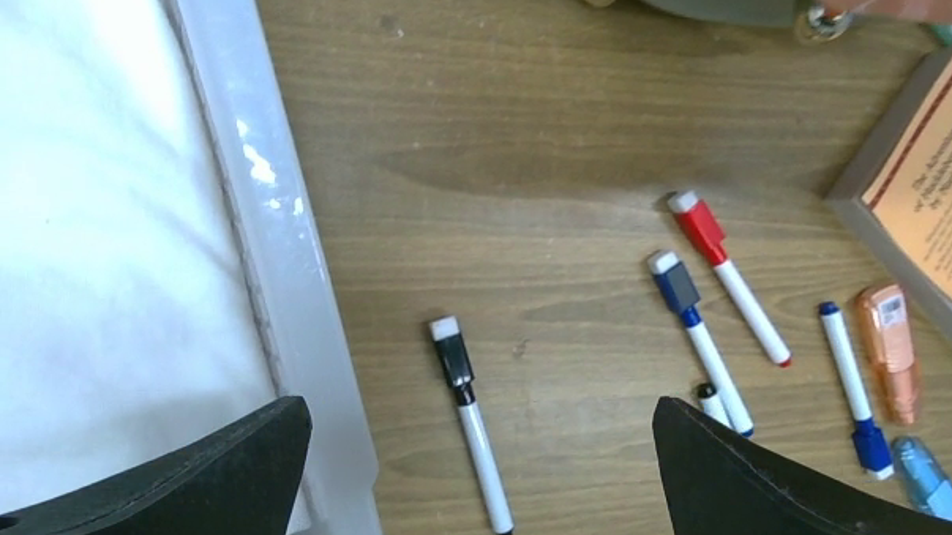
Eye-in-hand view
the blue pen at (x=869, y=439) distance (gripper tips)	0.296m
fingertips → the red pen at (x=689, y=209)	0.194m
